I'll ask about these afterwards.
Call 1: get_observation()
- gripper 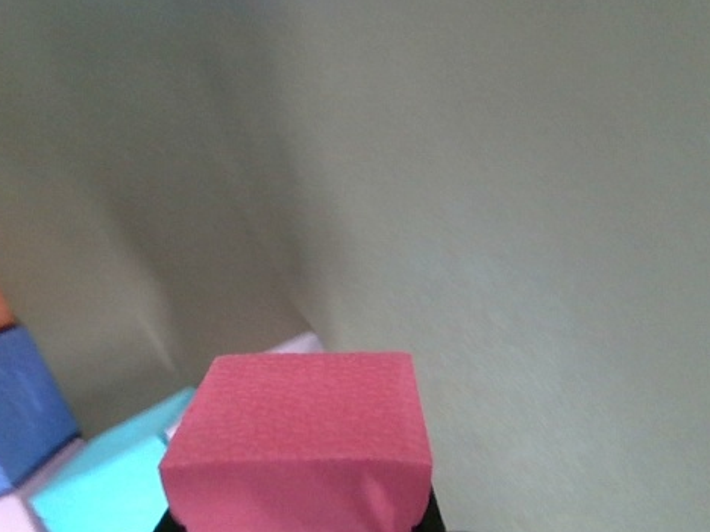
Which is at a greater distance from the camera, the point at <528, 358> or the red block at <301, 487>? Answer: The point at <528, 358>.
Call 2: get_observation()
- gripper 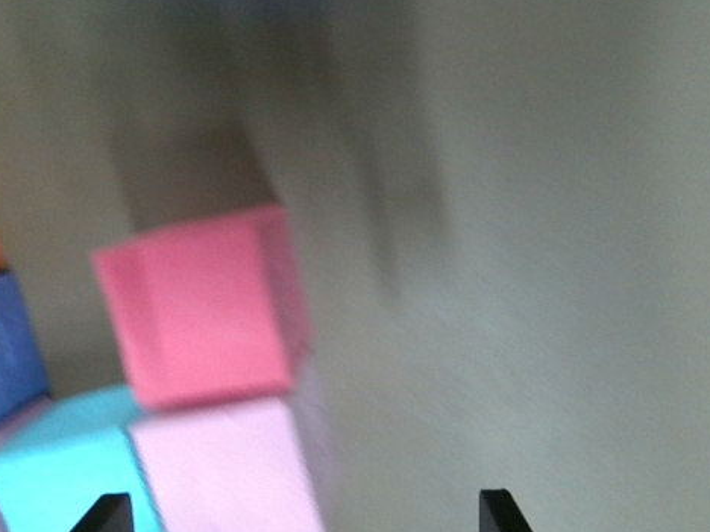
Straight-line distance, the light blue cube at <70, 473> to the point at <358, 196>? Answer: Approx. 160 millimetres.
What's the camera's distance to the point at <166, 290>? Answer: Approx. 206 millimetres.
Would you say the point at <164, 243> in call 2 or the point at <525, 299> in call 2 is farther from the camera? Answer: The point at <525, 299> in call 2.
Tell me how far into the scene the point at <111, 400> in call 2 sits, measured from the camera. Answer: Approx. 260 millimetres.
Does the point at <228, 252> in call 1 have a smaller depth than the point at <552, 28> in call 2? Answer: No.
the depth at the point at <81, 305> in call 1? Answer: Approx. 280 millimetres.
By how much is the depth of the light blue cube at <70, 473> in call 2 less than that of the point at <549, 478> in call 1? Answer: 72 millimetres.
